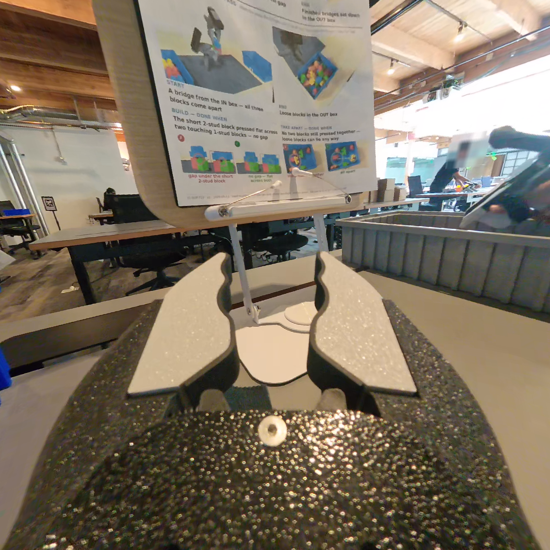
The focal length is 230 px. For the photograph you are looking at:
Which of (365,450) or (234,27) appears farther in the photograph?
(234,27)

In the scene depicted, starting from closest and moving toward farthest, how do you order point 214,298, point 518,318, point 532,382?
1. point 214,298
2. point 532,382
3. point 518,318

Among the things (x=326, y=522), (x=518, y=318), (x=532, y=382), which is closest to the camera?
(x=326, y=522)

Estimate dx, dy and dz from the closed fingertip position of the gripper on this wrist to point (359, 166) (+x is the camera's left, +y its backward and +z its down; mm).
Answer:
(-121, -187, -143)

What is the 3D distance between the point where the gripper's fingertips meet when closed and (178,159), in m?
0.17

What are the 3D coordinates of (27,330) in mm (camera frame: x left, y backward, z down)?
(366, -342, 82)

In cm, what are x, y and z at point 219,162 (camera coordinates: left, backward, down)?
(6.2, -25.9, -12.6)

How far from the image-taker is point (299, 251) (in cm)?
375.5

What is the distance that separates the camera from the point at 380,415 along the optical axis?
5.6cm

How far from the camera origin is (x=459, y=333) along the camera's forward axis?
0.913 feet

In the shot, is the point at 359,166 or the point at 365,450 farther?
the point at 359,166

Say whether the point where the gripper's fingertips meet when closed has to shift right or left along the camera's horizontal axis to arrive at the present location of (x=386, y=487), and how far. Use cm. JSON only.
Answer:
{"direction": "right", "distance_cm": 2.1}

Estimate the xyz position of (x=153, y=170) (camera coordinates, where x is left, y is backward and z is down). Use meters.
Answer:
(0.121, -0.231, -0.105)

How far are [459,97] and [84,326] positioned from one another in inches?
282.64

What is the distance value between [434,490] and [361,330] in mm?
41

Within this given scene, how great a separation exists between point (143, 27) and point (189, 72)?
0.143ft

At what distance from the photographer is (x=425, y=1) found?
10.795 feet

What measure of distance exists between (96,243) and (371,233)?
4.808 feet

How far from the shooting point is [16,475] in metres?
0.16

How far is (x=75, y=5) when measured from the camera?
277.2 centimetres

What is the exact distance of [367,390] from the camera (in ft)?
0.20

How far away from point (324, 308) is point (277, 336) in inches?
8.33

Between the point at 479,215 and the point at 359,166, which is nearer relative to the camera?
the point at 359,166

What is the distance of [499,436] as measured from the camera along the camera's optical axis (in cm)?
16.4

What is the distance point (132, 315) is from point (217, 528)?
395mm

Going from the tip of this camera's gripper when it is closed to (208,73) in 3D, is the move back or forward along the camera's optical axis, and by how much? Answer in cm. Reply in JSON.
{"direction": "forward", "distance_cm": 9.5}

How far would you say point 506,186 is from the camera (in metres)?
0.41
